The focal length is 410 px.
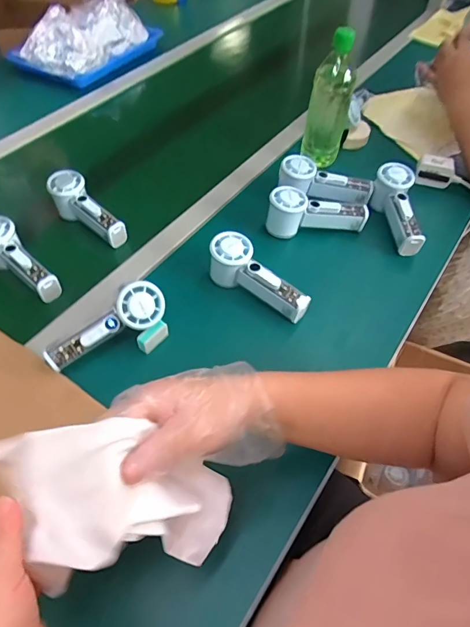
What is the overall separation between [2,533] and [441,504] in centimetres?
28.6

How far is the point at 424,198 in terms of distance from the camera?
2.454 feet

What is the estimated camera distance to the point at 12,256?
556mm

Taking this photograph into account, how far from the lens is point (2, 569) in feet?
0.804

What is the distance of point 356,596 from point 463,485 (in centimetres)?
9.8

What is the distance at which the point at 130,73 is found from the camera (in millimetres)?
921

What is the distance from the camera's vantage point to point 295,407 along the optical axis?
0.344 m

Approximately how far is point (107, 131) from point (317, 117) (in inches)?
27.09

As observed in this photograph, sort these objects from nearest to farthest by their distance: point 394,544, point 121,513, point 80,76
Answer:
1. point 394,544
2. point 121,513
3. point 80,76

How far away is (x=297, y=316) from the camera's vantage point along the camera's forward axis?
1.742ft

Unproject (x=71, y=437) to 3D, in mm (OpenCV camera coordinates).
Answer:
(-118, 90, 287)

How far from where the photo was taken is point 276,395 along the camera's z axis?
0.337 m

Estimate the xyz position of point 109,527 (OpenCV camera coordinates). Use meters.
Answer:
(-0.086, 0.147, 0.270)

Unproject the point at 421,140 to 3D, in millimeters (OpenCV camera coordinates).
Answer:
(420, -386, 947)

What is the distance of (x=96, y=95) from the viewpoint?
0.953 meters

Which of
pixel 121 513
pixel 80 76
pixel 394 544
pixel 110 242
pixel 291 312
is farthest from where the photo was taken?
pixel 80 76

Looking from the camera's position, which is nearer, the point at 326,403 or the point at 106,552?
the point at 106,552

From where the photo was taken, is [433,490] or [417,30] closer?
[433,490]

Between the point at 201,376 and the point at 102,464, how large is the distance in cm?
9.7

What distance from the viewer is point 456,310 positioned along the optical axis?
0.874m

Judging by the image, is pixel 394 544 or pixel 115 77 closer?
pixel 394 544

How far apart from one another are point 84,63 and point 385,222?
75.0 centimetres

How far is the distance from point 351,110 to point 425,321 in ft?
1.565
